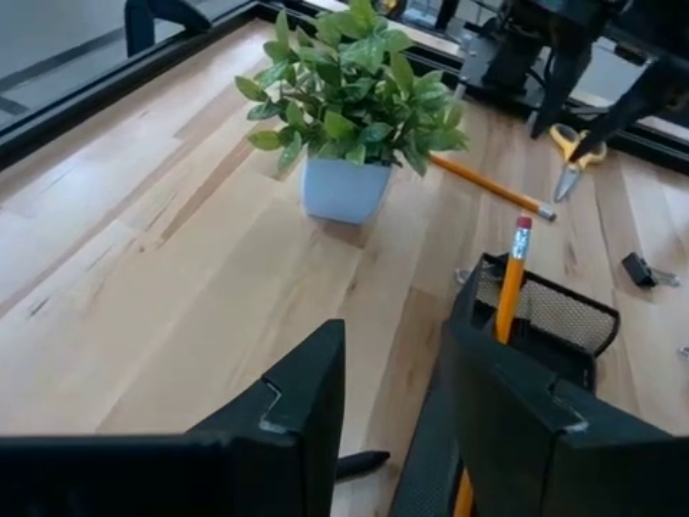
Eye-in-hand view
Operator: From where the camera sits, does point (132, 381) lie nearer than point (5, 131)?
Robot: Yes.
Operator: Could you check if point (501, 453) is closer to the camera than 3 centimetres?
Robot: No.
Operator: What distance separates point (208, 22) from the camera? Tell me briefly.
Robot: Maybe 54.9 centimetres.
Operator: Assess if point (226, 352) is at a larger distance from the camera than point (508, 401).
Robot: Yes.
